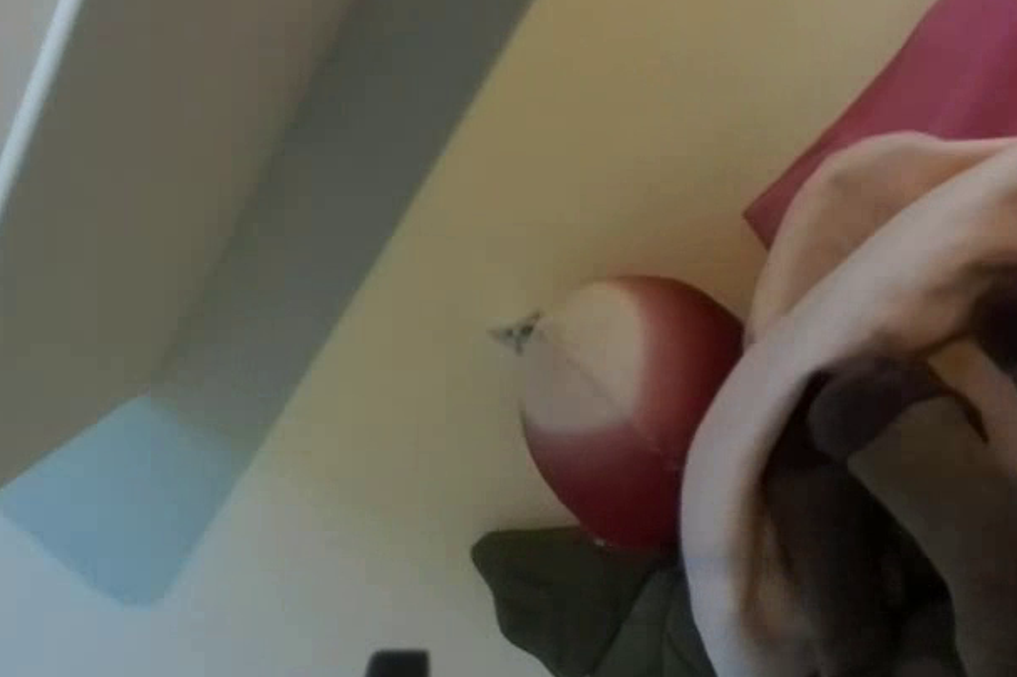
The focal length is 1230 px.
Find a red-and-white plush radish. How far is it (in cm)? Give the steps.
Position in the image: (634, 347)
Endpoints: (570, 509), (649, 277)
Apparent size = √((649 - 570)² + (509 - 277)²) = 245 px
True size ≈ 7.1 cm
Depth = focal length × true size / apparent size = 1230 × 7.1 / 245 = 35.6 cm
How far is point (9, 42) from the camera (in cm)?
44.6
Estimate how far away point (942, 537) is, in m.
0.282
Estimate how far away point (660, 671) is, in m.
0.432
